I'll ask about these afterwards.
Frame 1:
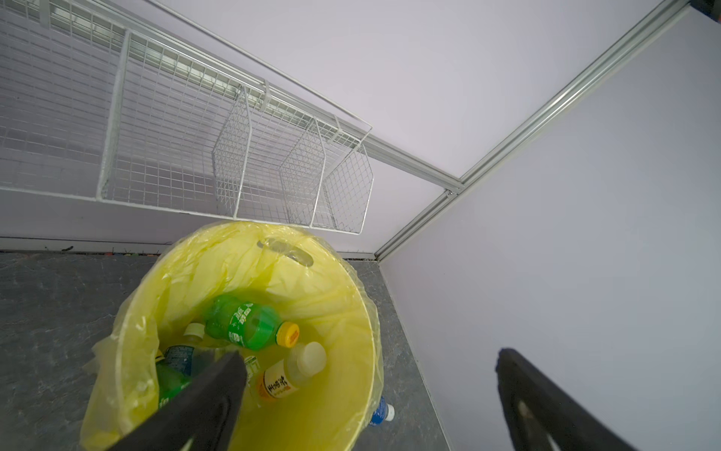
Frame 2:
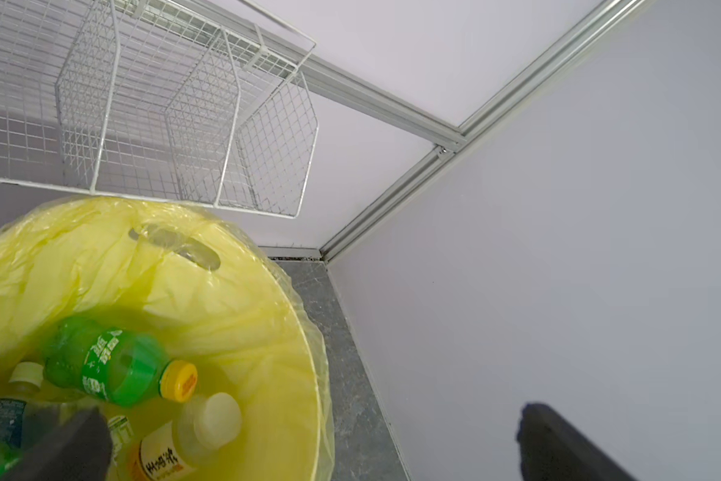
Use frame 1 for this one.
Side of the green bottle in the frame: left.
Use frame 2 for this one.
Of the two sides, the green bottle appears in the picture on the left.
